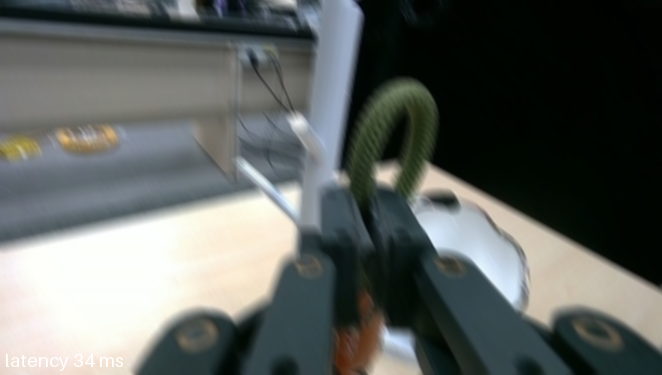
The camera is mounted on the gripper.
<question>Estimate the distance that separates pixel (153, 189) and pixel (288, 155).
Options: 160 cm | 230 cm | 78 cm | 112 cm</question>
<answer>78 cm</answer>
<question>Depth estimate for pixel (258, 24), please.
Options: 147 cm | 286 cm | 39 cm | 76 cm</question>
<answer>147 cm</answer>
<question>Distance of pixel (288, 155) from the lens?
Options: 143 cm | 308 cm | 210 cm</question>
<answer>210 cm</answer>
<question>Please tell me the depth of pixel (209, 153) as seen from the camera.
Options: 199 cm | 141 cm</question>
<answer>199 cm</answer>
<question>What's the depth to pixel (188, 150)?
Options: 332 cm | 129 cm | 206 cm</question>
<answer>206 cm</answer>
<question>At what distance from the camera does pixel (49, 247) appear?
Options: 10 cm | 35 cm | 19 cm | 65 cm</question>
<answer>35 cm</answer>
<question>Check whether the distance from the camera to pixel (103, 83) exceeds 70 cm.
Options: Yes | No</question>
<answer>Yes</answer>
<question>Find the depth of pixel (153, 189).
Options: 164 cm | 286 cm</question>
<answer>164 cm</answer>
